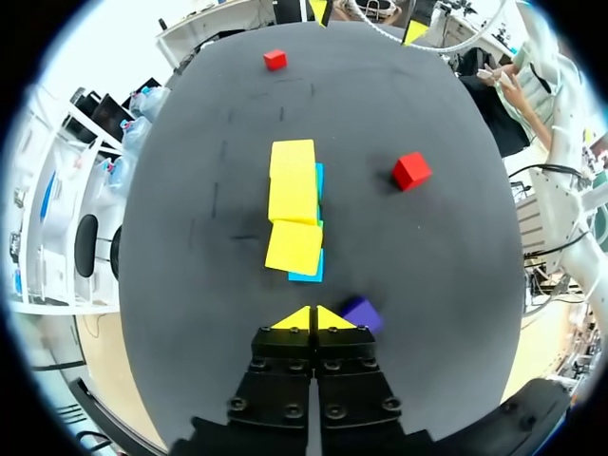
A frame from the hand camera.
Q1. Right or left: which direction should I push the red cube at (410, 171) to widen its gap from the photo's centre line?
A1. right

Q2. If the red cube at (410, 171) is towed to the right on screen, is it being pulled toward the yellow cube at (294, 247)?
A2. no

Q3. Which wording, farther from or closer to, turns 'the red cube at (410, 171) is ___ the lens than the yellow cube at (294, 247)' into a correct statement?
A3. farther from

Q4. Adding atmospheric haze in post, where far objects fade toward gray, which of the yellow cube at (294, 247) or the red cube at (410, 171) would fade more toward gray?
A4. the red cube

